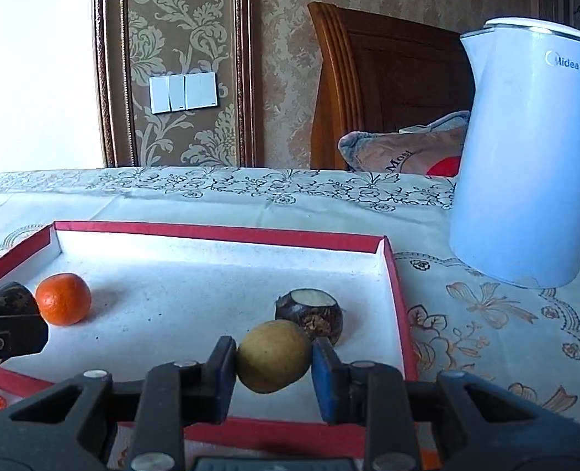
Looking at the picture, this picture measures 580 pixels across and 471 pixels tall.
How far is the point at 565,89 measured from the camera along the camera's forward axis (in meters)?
0.27

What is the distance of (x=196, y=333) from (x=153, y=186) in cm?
35.1

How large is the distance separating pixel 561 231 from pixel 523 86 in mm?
131

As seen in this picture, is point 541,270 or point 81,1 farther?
point 81,1

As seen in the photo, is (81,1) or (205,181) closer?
(205,181)

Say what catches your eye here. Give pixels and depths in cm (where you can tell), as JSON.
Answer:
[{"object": "blue kettle", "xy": [533, 155], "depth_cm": 30.0}, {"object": "yellow-brown fruit", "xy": [273, 363], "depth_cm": 13.0}, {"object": "dark water chestnut", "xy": [309, 313]}]

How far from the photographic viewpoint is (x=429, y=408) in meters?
0.08

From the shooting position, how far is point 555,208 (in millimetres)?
305

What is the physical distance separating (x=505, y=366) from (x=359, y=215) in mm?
262

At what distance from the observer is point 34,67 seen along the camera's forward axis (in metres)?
0.76

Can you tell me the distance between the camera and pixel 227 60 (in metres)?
1.00

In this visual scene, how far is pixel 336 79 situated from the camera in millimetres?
1135

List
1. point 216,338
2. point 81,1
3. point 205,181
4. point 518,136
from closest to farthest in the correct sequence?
point 216,338 → point 518,136 → point 205,181 → point 81,1

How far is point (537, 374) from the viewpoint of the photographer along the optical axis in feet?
0.74

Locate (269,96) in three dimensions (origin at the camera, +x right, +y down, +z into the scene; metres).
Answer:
(-0.058, -0.410, 1.164)

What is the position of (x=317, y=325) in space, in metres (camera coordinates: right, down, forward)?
(0.016, 0.053, 0.237)

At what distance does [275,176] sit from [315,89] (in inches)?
30.22

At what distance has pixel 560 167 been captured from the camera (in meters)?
0.29
